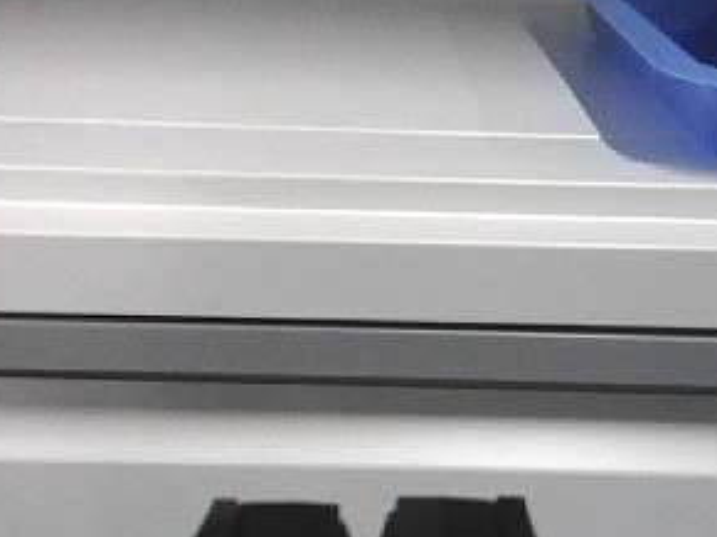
<question>Where along the depth axis is the spot at [1, 168], counting from the camera? No need to be exact. Tell me briefly.</question>
<answer>I'd say 36 cm.</answer>
<question>distance camera the spot at [114, 407]
No need to be exact. Tell me briefly.</question>
<answer>I'd estimate 34 cm.</answer>
<question>I need to know if the spot at [540, 348] is closer than 52 cm to the camera. Return a boolean.</question>
<answer>true</answer>
<question>What is the distance between the camera and the spot at [693, 247]? No need to be exact. Tell me briefly.</question>
<answer>That's 33 cm.</answer>
